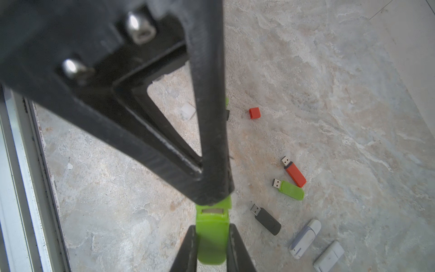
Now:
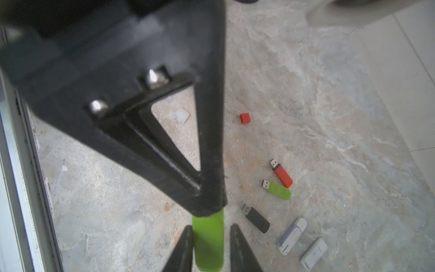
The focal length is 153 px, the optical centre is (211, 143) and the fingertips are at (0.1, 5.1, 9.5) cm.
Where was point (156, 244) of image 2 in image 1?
[162, 244]
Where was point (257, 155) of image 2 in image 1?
[268, 153]
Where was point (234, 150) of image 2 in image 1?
[243, 147]
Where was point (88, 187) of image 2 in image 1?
[93, 185]
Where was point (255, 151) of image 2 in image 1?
[265, 148]
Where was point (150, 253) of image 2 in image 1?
[156, 253]
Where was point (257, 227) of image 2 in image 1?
[268, 228]
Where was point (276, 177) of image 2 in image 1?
[287, 176]
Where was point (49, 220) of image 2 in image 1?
[56, 217]
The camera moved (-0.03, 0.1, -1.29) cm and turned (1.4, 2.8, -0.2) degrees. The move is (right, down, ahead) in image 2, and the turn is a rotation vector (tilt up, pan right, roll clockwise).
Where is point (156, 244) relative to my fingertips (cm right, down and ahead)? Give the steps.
Match in image 1: (162, 244)
Lens distortion: small
Without the rotation = (162, 244) rotated by (-1.4, -2.8, 0.2) degrees = (152, 251)
Disparity in y = 251 − 244 = 7 px, too small to triangulate
Depth by eye ≈ 21.7 cm
Right of the camera ≈ -7.7 cm
Down from the camera ≈ 13.3 cm
Offset = (right, down, depth) − fingertips = (-7.7, 13.3, 21.7) − (0.1, 5.1, 9.5) = (-7.8, 8.2, 12.2) cm
Between the fingers? no
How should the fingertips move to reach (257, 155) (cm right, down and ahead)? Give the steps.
Match in image 1: (268, 153)
Lens distortion: small
Without the rotation = (268, 153) rotated by (-1.4, -2.8, 0.2) degrees = (260, 157)
Disparity in x = 260 − 257 = 3 px, too small to triangulate
Depth by eye ≈ 28.5 cm
Right of the camera ≈ 8.7 cm
Down from the camera ≈ 2.1 cm
Offset = (right, down, depth) − fingertips = (8.7, 2.1, 28.5) − (0.1, 5.1, 9.5) = (8.6, -3.0, 19.0) cm
Between the fingers? no
